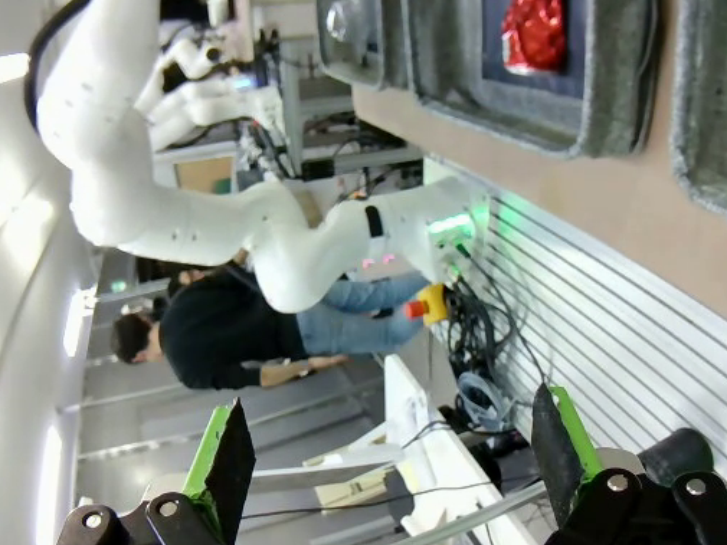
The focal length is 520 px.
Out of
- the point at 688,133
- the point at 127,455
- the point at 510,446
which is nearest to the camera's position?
the point at 688,133

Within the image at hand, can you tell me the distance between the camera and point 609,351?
66.1 centimetres

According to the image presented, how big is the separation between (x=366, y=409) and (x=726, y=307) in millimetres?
4009

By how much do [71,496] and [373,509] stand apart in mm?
1992

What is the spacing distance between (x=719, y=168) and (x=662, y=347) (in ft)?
1.15

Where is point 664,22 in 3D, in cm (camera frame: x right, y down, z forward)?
(22.1, -18.5, 31.3)

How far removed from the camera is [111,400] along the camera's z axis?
3.98 meters

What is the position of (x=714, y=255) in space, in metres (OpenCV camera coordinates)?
(0.259, -0.013, 0.329)

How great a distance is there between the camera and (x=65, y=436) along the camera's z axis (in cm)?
325.0

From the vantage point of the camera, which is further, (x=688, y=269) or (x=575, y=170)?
(x=575, y=170)

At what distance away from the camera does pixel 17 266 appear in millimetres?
3240

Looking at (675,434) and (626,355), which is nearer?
(675,434)

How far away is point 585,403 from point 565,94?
482 millimetres

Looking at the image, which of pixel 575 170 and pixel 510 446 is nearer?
pixel 575 170

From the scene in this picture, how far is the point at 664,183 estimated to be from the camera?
1.194 feet

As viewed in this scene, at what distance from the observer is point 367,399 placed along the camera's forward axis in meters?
4.22

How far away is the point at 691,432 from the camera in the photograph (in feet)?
1.72

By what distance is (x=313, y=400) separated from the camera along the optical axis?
4194 millimetres

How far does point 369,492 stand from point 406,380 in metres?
2.22

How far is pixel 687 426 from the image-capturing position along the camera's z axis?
537 millimetres

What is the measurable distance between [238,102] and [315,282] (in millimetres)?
1660

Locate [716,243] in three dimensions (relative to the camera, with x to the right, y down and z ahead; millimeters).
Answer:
(258, -21, 326)

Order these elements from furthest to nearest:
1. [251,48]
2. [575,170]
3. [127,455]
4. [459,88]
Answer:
1. [127,455]
2. [251,48]
3. [459,88]
4. [575,170]
